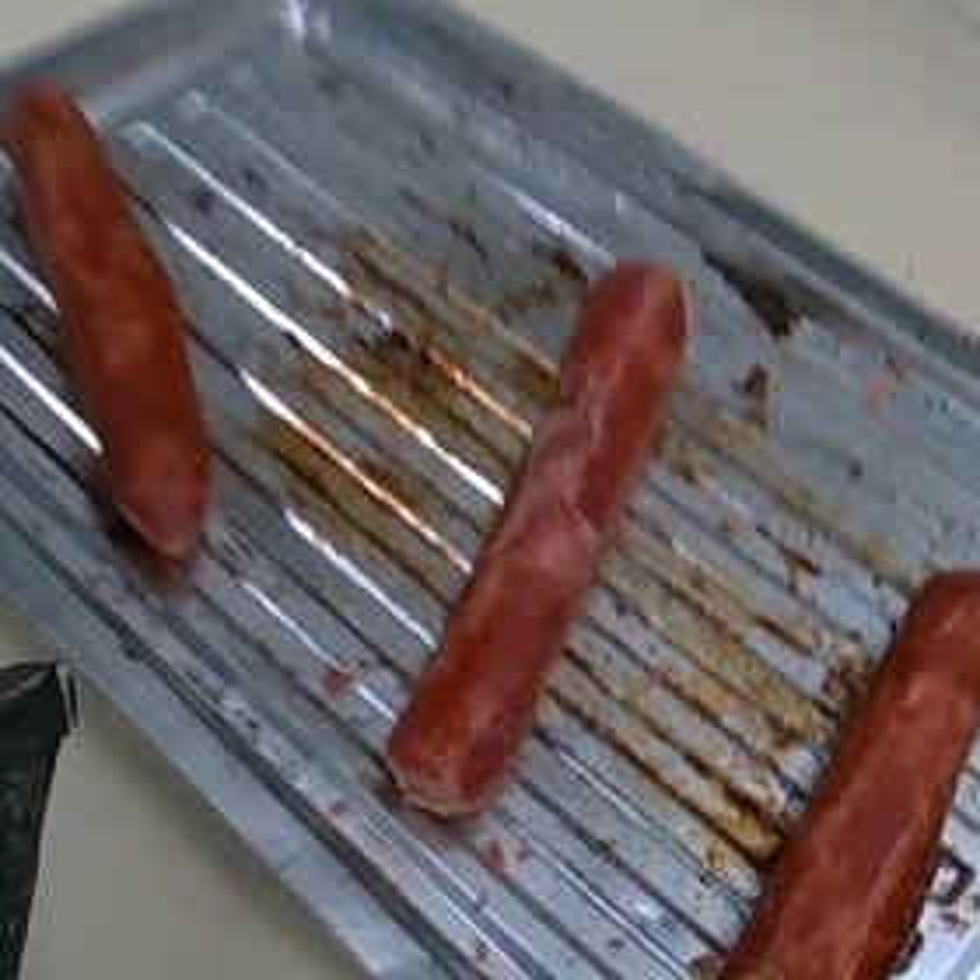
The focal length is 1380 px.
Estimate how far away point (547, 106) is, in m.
0.264
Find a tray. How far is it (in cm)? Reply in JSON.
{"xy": [383, 201], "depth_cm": 25.3}
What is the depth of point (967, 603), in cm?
19.7
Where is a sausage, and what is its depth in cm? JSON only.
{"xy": [477, 694], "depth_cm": 18.4}
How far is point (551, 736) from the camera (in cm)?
19.4
